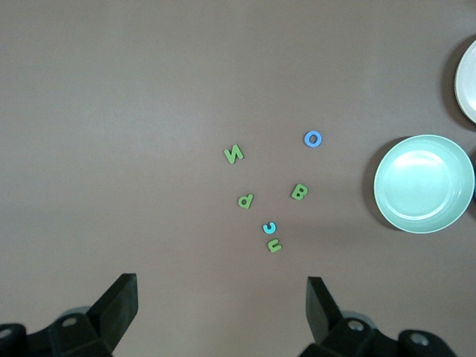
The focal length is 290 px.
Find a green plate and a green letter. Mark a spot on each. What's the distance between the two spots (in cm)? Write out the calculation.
Green plate: at (424, 184), depth ≈ 58.9 cm
Green letter: at (235, 152), depth ≈ 59.1 cm
Difference in the image plane ≈ 39.4 cm
Depth difference = 59.1 - 58.9 = 0.2 cm
Distance = √(difference in the image plane² + depth difference²) = √(39.4² + 0.2²) = 39.4 cm
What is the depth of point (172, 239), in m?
0.616
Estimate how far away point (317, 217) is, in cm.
60.5
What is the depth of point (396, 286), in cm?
61.8
